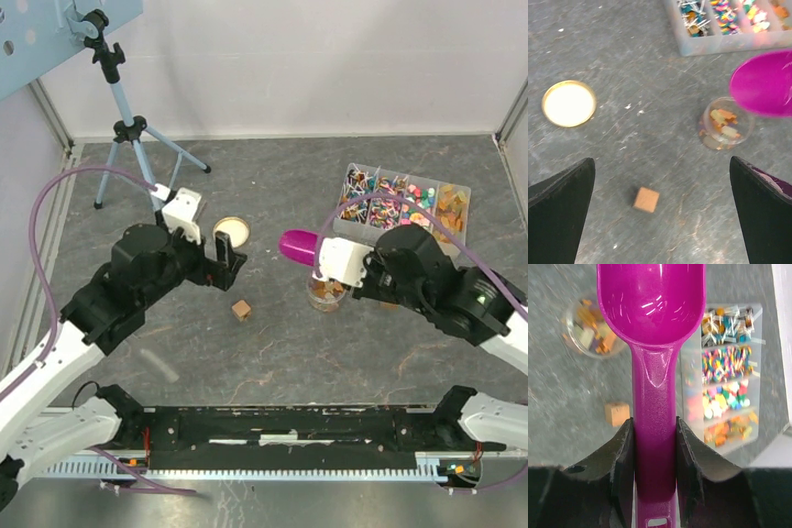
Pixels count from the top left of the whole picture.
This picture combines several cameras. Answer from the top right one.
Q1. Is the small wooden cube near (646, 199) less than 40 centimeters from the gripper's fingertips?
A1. yes

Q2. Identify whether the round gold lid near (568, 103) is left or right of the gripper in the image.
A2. left

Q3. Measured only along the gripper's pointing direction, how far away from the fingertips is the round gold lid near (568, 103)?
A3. 21.5 centimeters

